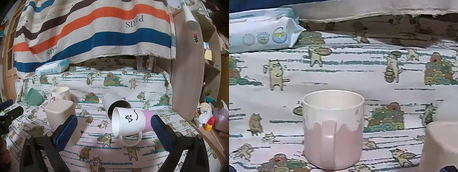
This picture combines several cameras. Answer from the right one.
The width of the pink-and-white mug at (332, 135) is 8 centimetres.
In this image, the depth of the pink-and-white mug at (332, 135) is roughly 28 centimetres.
